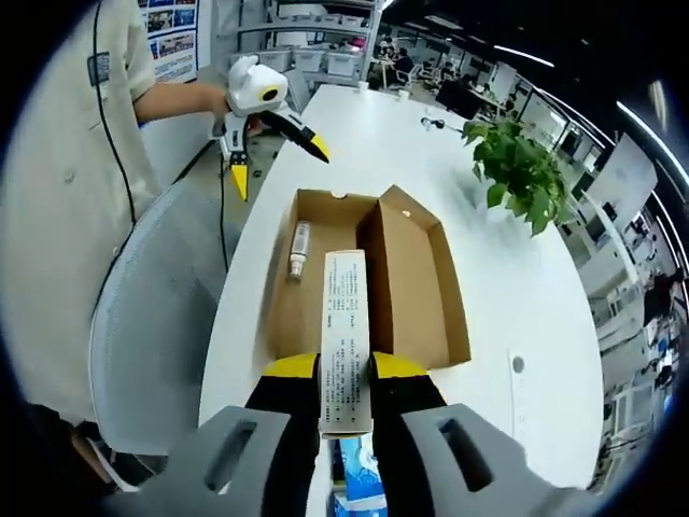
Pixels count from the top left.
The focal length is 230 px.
Operator: Is the white carton small enough across to fit a 50 millimetres opening?
1) No
2) Yes
Robot: 2
Operator: Find the depth of the white carton.
1) 117 millimetres
2) 191 millimetres
Robot: 1
